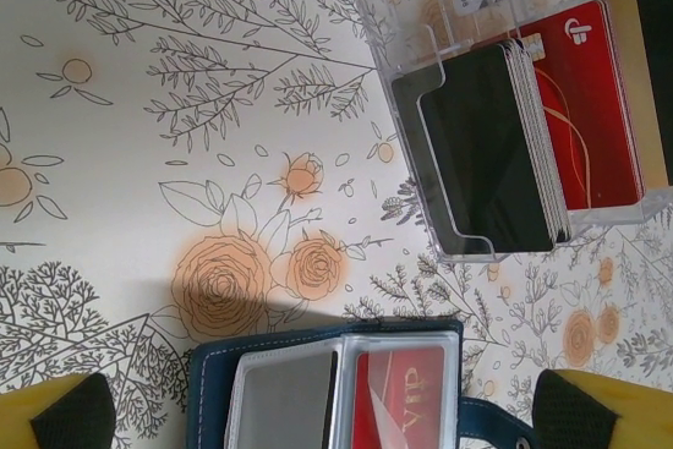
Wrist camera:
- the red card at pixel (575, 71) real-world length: 3.3 in
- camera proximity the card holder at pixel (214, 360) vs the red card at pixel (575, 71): the card holder
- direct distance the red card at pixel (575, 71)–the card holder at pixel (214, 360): 7.1 in
